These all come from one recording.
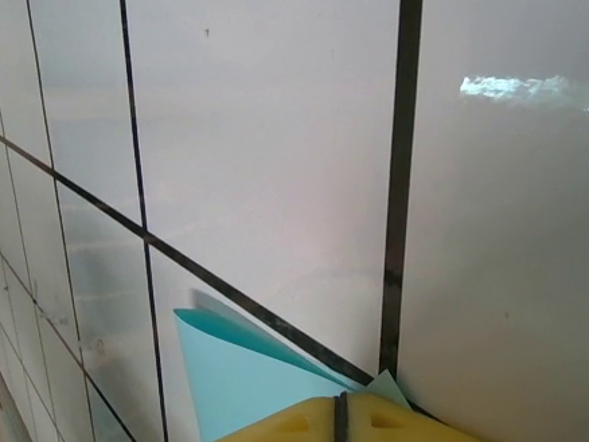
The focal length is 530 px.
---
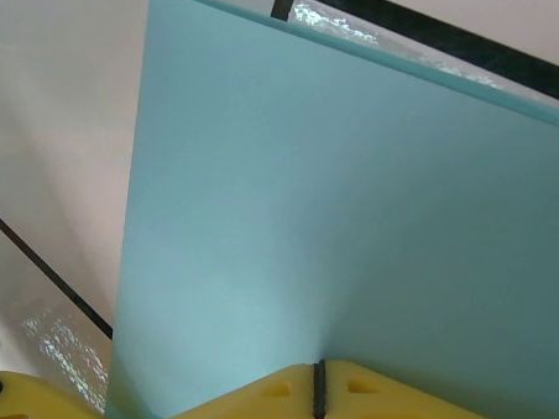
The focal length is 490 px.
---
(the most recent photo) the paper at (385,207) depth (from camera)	3.2 inches
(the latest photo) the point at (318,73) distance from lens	3.3 inches
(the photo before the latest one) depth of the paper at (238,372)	4.9 inches
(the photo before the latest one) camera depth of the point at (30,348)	15.7 inches
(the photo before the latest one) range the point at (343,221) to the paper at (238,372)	2.2 inches
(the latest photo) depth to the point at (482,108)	2.7 inches
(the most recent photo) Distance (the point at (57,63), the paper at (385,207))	3.8 inches
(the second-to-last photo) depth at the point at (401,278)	3.2 inches
